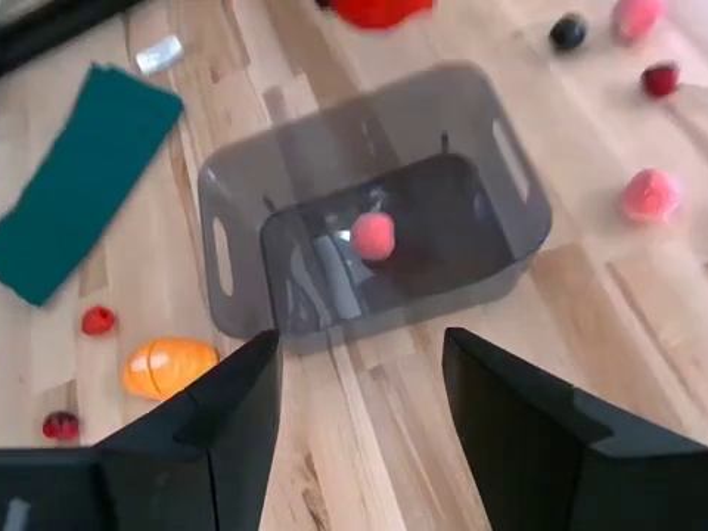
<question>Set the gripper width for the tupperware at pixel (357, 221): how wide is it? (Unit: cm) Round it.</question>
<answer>about 20 cm</answer>
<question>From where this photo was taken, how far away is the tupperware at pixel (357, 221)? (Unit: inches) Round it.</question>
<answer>about 13 in</answer>
